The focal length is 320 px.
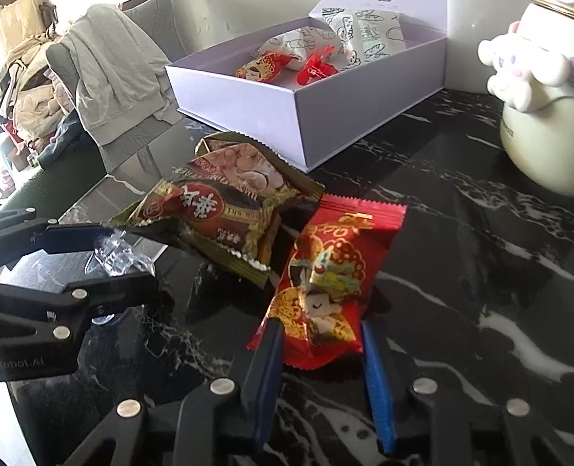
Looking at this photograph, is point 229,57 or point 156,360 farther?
point 229,57

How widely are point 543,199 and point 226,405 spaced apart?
21.0cm

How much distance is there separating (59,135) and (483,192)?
1.070m

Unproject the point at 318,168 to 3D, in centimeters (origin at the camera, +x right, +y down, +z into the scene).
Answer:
(2.1, -4.3, 20.9)

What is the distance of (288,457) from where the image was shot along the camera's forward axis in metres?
0.098

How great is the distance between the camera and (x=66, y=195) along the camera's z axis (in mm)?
769

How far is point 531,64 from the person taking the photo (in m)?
0.105

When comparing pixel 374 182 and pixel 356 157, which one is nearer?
pixel 374 182

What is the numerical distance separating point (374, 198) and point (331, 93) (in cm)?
7.3

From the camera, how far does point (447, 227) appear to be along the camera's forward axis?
15.6 centimetres

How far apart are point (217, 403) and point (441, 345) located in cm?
9.4

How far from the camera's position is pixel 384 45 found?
0.263 meters

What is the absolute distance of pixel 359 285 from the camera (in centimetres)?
11.7

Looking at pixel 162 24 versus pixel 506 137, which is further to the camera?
pixel 162 24

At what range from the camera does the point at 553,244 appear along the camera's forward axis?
13.1 cm

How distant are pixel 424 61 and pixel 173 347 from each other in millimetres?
283

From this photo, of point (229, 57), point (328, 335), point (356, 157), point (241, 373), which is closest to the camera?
point (241, 373)

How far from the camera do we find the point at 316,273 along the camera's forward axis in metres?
0.115

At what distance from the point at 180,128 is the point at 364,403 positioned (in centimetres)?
30.2

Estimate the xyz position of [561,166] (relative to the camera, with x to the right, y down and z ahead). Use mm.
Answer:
(160, -42, 131)

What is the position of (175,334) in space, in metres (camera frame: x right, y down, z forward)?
(-0.057, 0.050, 0.145)

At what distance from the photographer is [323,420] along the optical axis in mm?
106

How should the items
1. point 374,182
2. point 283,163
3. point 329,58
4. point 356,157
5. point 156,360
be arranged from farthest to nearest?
point 329,58, point 356,157, point 374,182, point 283,163, point 156,360
